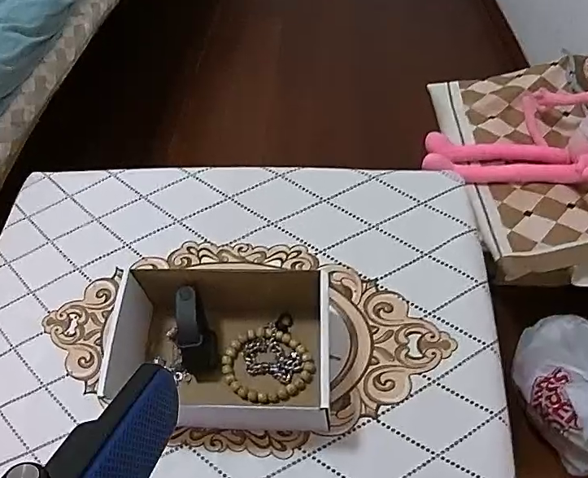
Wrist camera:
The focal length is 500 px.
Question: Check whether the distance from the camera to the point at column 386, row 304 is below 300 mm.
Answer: no

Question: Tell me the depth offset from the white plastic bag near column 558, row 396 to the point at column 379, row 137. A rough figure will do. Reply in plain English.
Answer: Looks like 612 mm.

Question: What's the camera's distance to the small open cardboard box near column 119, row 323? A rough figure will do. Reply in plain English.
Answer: I'd estimate 408 mm.

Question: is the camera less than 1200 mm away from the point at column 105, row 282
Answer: yes

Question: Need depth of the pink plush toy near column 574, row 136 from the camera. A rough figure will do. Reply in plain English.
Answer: Around 801 mm.

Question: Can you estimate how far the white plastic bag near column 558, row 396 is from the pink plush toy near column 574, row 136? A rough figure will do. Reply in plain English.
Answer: ~473 mm

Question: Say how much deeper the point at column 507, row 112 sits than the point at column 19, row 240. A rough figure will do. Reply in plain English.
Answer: The point at column 507, row 112 is farther by 366 mm.

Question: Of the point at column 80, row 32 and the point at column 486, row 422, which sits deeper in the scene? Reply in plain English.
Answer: The point at column 80, row 32 lies farther out.

